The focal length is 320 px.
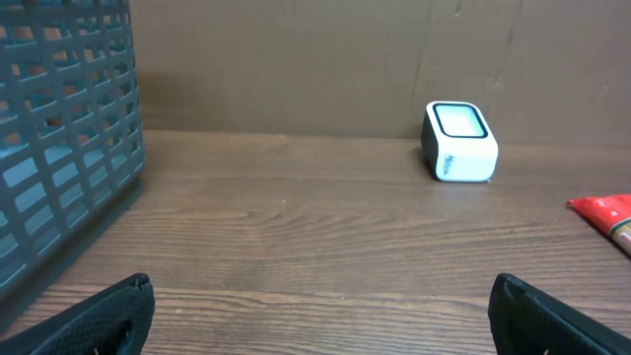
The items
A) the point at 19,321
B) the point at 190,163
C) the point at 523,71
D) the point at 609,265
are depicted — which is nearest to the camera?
the point at 19,321

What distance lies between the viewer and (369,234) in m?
0.376

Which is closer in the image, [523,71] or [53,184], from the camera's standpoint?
[53,184]

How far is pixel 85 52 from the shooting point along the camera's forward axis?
11.39 inches

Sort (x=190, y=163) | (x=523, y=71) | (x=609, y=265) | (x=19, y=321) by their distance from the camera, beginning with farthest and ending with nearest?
(x=523, y=71) > (x=190, y=163) > (x=609, y=265) > (x=19, y=321)

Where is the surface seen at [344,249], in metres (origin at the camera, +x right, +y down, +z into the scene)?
(0.031, 0.078, 0.351)

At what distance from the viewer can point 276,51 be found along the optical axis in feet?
1.795

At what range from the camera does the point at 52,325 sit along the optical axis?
6.4cm

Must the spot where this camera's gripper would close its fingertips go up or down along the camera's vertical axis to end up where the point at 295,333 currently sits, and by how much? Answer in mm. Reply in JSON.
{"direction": "down", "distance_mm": 94}

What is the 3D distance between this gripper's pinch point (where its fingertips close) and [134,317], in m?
0.049

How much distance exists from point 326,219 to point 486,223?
20.2cm

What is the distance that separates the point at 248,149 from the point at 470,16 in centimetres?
42.6

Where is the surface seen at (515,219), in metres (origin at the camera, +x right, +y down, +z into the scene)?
(0.258, 0.053, 0.413)

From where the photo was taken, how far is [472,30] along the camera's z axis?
52.2 cm

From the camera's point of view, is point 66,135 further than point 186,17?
No

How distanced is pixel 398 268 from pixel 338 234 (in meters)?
0.079

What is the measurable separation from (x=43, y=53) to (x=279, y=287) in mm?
271

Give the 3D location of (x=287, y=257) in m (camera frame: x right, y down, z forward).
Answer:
(-0.031, 0.083, 0.337)

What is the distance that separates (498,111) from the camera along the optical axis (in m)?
0.592

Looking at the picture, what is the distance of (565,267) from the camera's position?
0.341 metres

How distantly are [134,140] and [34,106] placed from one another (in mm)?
133

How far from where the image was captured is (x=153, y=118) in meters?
0.612

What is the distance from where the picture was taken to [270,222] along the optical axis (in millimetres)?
387

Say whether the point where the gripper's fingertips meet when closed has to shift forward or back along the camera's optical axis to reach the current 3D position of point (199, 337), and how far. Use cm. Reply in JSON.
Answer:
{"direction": "forward", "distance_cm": 16.1}

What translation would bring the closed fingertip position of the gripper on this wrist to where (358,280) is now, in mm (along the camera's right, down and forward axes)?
(42, 66, 219)

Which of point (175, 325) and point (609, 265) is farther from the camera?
point (609, 265)

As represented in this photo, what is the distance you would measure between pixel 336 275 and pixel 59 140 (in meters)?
0.277
